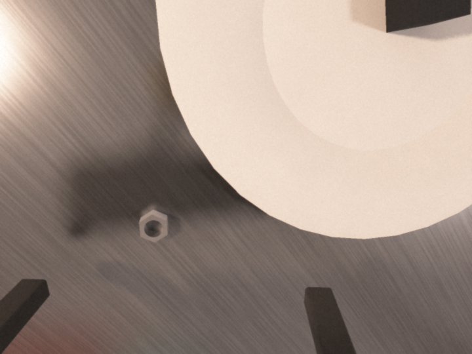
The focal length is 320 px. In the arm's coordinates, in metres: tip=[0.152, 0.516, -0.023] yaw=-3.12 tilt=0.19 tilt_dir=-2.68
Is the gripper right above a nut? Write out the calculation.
Nut: pixel (153, 234)
Spot straight below the gripper: (178, 247)
Error right in the picture ≈ -0.012 m
Error up in the picture ≈ 0.009 m
Picture right, in the arm's axes = (cos(yaw), sin(yaw)) = (cos(-3.12), sin(-3.12)) = (-1.000, -0.022)
Picture up, in the arm's axes = (-sin(yaw), cos(yaw)) = (0.022, -1.000)
Move = error right × picture right + error up × picture up = -0.012 × (-1.000, -0.022) + 0.009 × (0.022, -1.000) = (0.012, -0.009) m
New position = tip + move = (0.152, 0.516) + (0.012, -0.009) = (0.164, 0.507) m
Length of the move = √(0.012² + (-0.009)²) = 0.015 m
Lined up (within 0.02 m)? 0.015 < 0.02, so yes
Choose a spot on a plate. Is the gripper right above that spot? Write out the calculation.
Plate: pixel (326, 109)
Spot straight below the gripper: (178, 247)
Error right in the picture ≈ 0.073 m
Error up in the picture ≈ 0.071 m
Picture right, in the arm's axes = (cos(yaw), sin(yaw)) = (cos(-3.12), sin(-3.12)) = (-1.000, -0.022)
Picture up, in the arm's axes = (-sin(yaw), cos(yaw)) = (0.022, -1.000)
Move = error right × picture right + error up × picture up = 0.073 × (-1.000, -0.022) + 0.071 × (0.022, -1.000) = (-0.071, -0.073) m
New position = tip + move = (0.152, 0.516) + (-0.071, -0.073) = (0.081, 0.443) m
Length of the move = √((-0.071)² + (-0.073)²) = 0.102 m
Lined up (within 0.02 m)? 0.102 ≥ 0.02, so no
